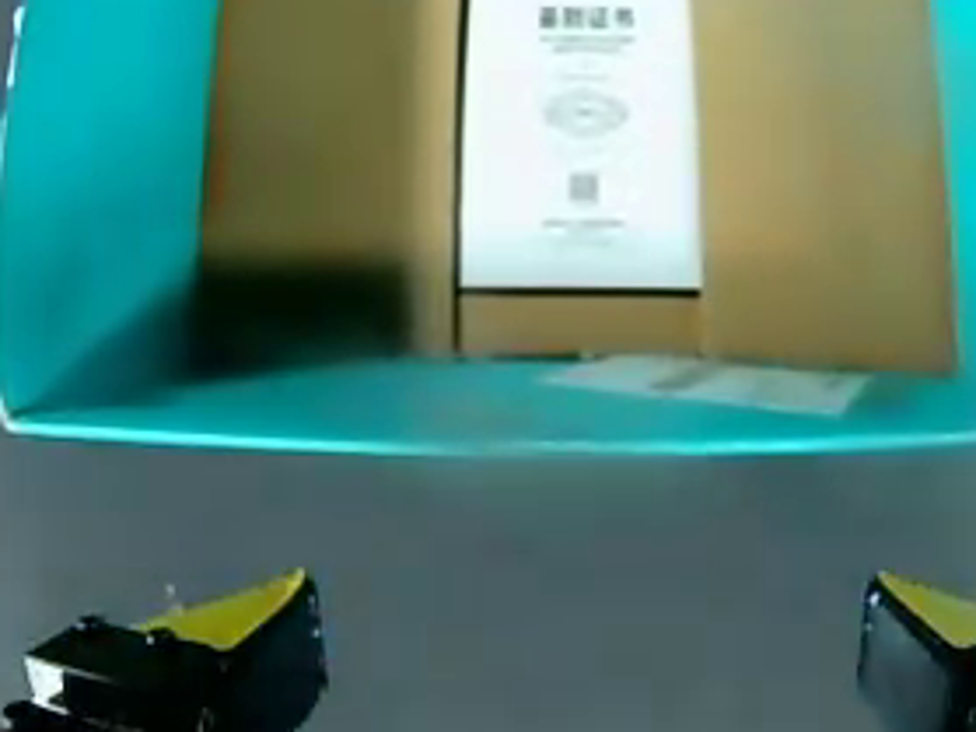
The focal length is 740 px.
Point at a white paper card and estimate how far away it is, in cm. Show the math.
Location: (578, 134)
Edge pixels: (463, 129), (694, 129)
Apparent size = 694 − 463 = 231 px
Actual size ≈ 11.1 cm
Distance from the camera = focal length × actual size ÷ apparent size = 740 × 11.1 ÷ 231 = 35.6 cm
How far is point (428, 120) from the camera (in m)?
0.343
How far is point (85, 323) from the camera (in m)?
0.241
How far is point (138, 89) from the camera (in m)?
0.270
